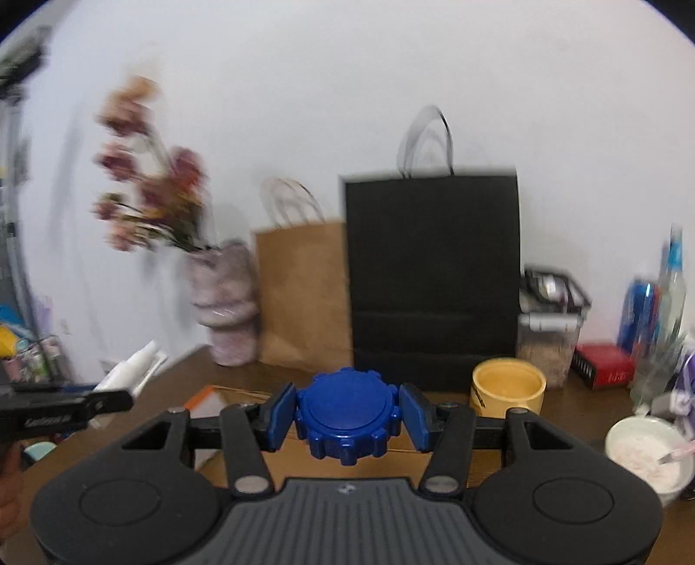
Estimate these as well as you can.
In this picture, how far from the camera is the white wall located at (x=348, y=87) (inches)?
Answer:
About 18.7 inches.
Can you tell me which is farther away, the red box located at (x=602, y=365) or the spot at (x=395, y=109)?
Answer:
The spot at (x=395, y=109).
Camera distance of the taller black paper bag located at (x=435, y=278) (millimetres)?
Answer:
About 441 millimetres.
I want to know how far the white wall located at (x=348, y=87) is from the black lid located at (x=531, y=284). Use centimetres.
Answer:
About 45.4 centimetres.
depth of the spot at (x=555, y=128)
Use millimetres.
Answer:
About 388 millimetres.
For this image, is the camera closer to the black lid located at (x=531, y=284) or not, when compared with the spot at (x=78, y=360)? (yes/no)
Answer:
Yes.
